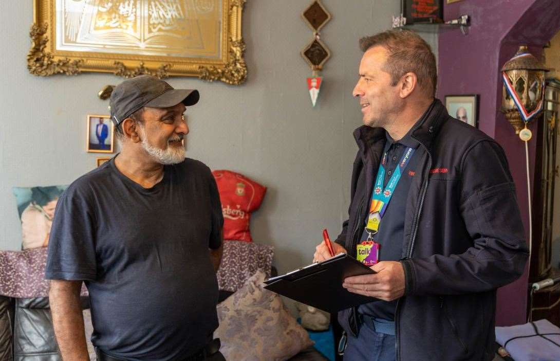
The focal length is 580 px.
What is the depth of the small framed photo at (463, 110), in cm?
341.0
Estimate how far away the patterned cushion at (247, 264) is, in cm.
330.9
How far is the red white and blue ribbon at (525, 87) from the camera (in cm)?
311.5
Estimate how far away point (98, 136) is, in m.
3.307
